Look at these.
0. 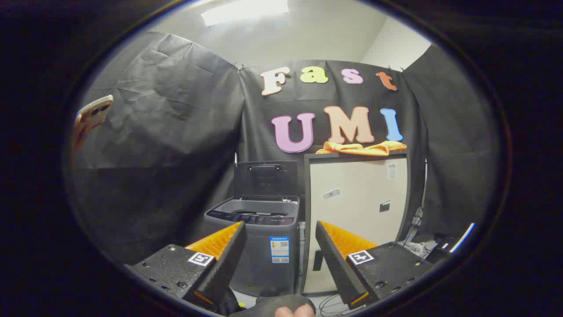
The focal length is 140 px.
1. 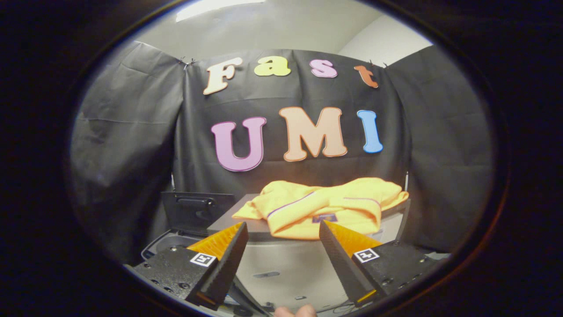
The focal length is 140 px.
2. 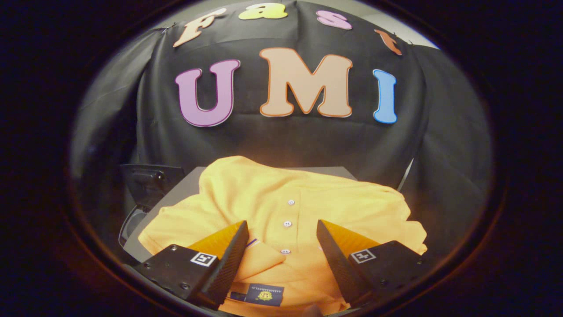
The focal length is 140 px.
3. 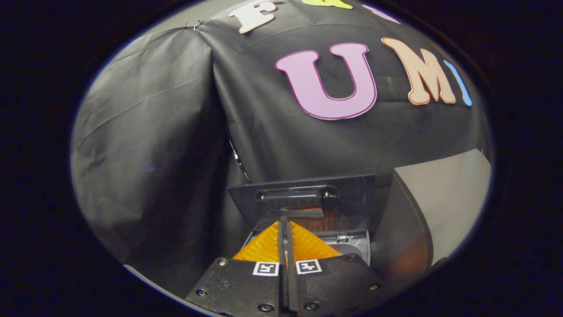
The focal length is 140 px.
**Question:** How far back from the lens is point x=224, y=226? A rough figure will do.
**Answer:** 47 cm

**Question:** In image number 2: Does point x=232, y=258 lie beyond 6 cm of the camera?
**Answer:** Yes

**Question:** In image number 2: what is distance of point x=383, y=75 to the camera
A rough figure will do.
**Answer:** 40 cm

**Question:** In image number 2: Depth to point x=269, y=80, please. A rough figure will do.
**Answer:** 41 cm

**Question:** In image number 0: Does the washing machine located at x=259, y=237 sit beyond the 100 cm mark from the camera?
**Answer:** No

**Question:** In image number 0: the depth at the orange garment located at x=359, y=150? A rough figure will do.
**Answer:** 38 cm

